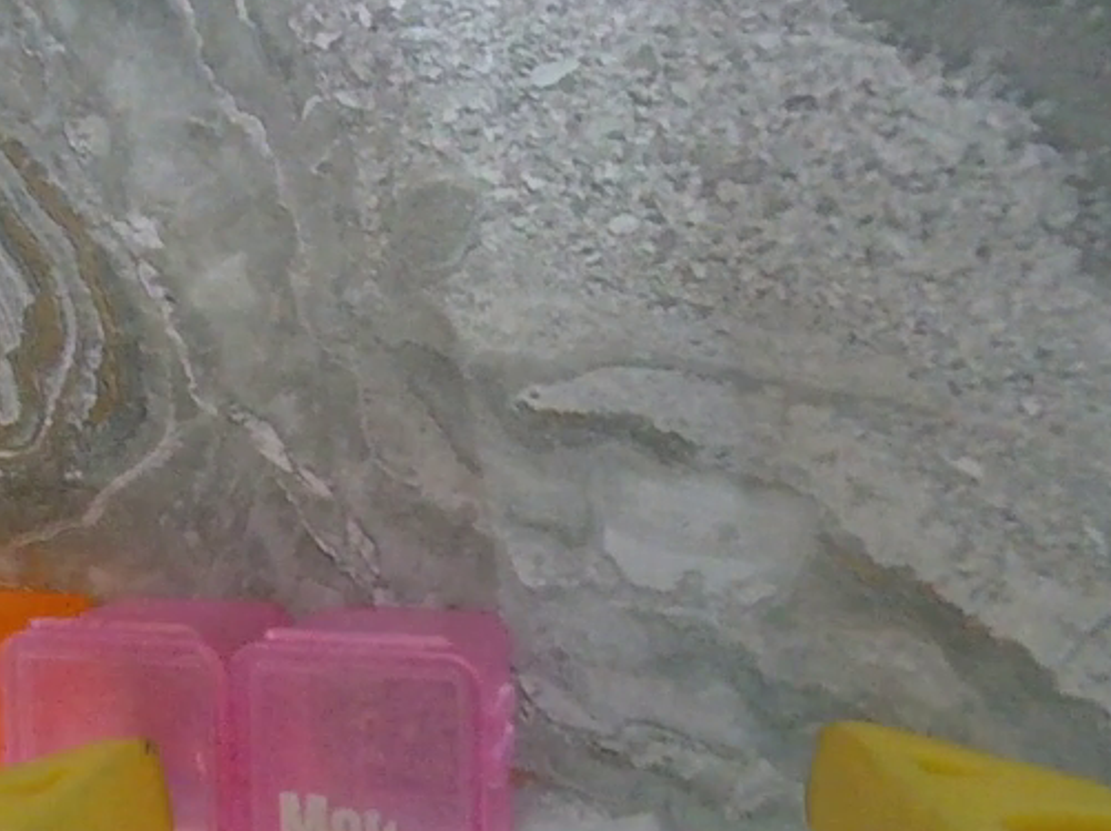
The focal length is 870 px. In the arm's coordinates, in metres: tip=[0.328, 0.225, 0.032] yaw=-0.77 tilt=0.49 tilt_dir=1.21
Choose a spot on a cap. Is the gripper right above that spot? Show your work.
Cap: at (353, 829)
Going straight down, the gripper lands at: (487, 771)
Gap right in the picture ≈ -0.014 m
Gap up in the picture ≈ -0.005 m
Picture right, in the arm's axes = (cos(yaw), sin(yaw)) = (cos(-0.77), sin(-0.77)) = (0.718, -0.696)
Picture up, in the arm's axes = (-sin(yaw), cos(yaw)) = (0.696, 0.718)
Move = gap right × picture right + gap up × picture up = -0.014 × (0.718, -0.696) + (-0.005) × (0.696, 0.718) = (-0.014, 0.006) m
New position = tip + move = (0.328, 0.225) + (-0.014, 0.006) = (0.314, 0.231) m
Distance to move = √((-0.014)² + 0.006²) = 0.015 m
Lined up (within 0.02 m)? 0.015 < 0.02, so yes
